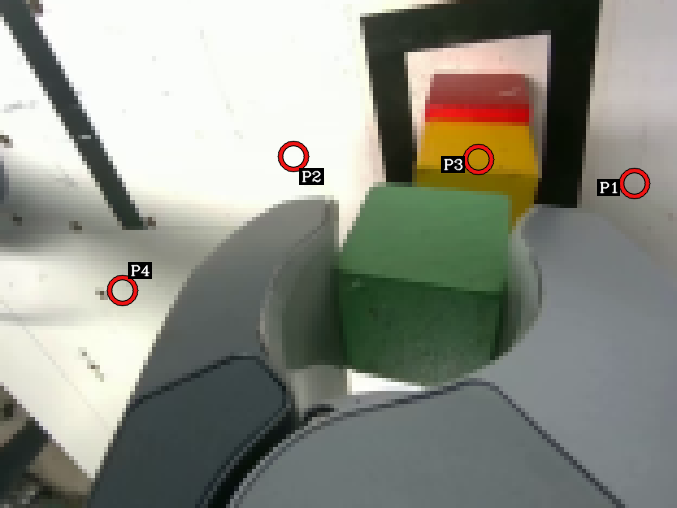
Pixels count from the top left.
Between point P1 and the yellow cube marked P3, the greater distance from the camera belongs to point P1.
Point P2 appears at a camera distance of 263 millimetres.
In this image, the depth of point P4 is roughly 373 millimetres.
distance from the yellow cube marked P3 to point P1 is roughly 117 millimetres
